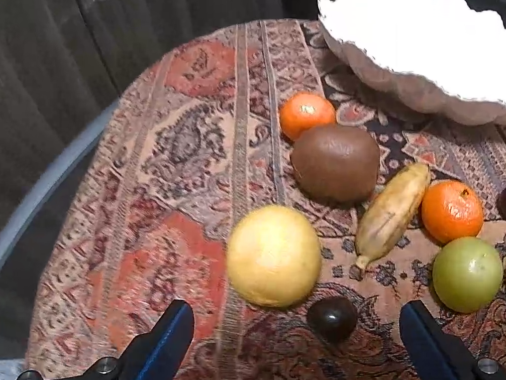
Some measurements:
Cropping away the lower part of the picture bit by bit, which of the small dark round fruit at pixel <331, 318> or the yellow round fruit at pixel <273, 257> is the last to remain? Answer: the yellow round fruit
To drag the small dark round fruit at pixel <331, 318> toward the middle of the image, which side of it do you hold, left or right? Answer: left
Suppose the picture is drawn on a screen starting at its bottom row. Which shows up first, the small dark round fruit at pixel <331, 318> or the yellow round fruit at pixel <273, 257>? Answer: the small dark round fruit
